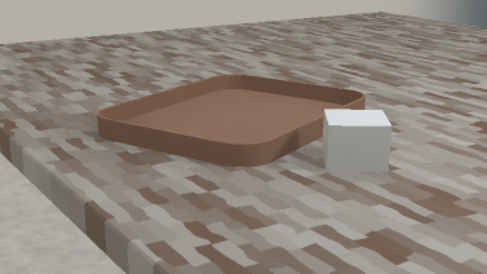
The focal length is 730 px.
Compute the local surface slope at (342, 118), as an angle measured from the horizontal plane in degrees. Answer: 0°
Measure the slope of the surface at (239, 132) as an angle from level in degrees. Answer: 0°
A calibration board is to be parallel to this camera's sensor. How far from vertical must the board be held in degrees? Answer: 17°
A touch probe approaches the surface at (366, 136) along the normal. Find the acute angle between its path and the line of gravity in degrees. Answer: 90°
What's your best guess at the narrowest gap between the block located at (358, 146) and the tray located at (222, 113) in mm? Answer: 23 mm
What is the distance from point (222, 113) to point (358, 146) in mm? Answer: 223 mm
